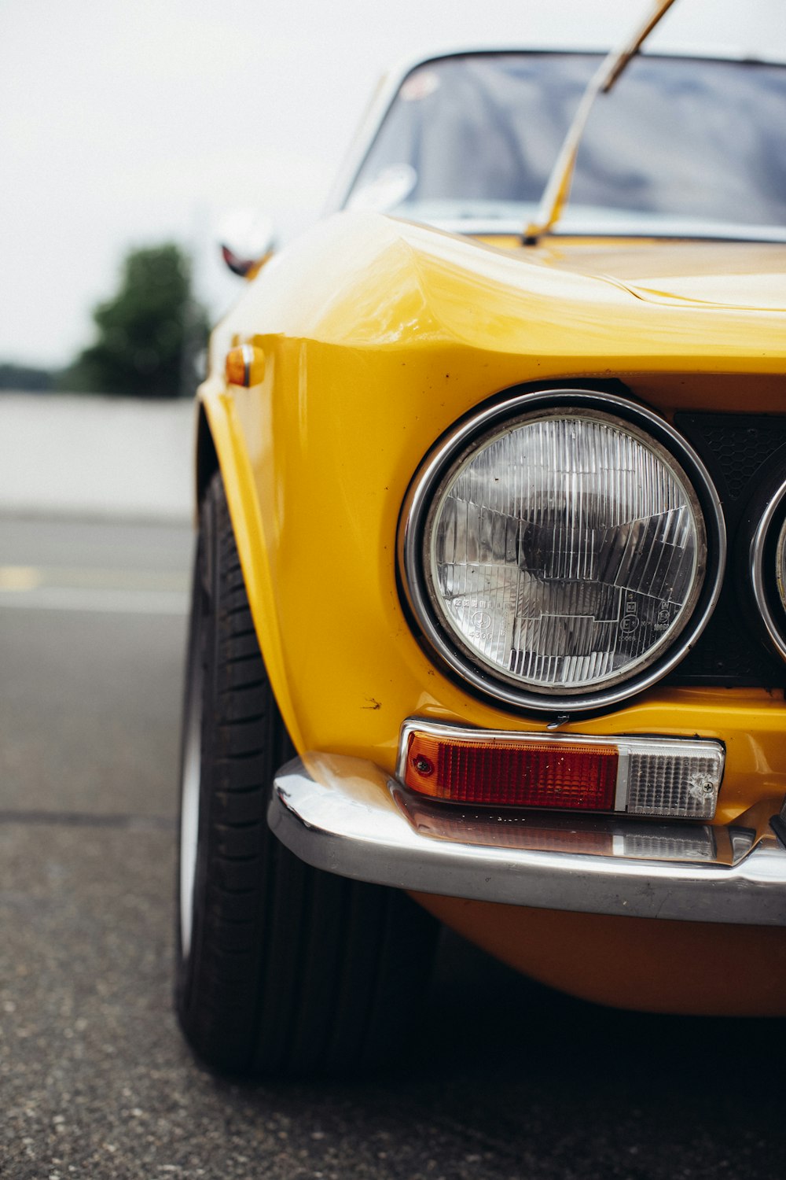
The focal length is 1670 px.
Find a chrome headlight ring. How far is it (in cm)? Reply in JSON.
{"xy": [474, 445], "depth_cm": 103.6}
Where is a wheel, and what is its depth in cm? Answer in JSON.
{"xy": [251, 890], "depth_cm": 121.3}
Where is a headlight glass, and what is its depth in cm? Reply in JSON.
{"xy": [564, 550], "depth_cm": 103.5}
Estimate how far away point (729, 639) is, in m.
1.071
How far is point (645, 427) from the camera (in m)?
1.035
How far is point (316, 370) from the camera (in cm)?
108.4
